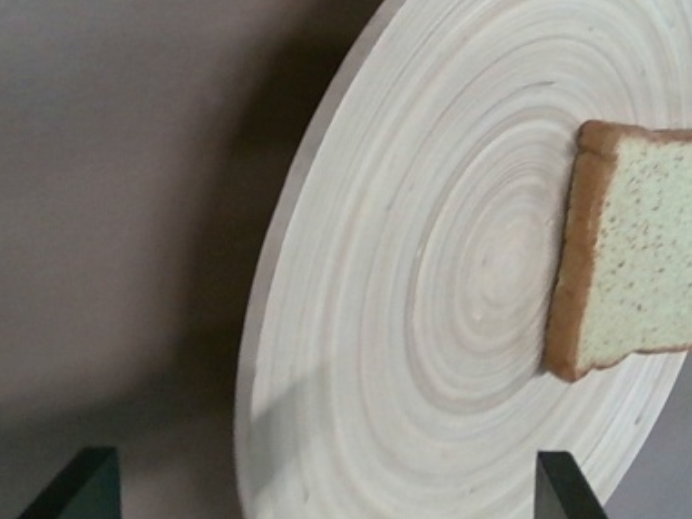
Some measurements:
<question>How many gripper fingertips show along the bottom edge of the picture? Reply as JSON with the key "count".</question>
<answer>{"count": 2}</answer>
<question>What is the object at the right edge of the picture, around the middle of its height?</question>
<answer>A slice of bread</answer>
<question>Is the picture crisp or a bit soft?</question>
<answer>A bit soft</answer>
<question>Answer this for the image: the plate at [424, 356] closer to the camera than the surface at [516, 311]? True or false?</question>
<answer>True</answer>
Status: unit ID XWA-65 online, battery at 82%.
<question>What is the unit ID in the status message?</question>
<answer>The unit ID is XWA-65.</answer>
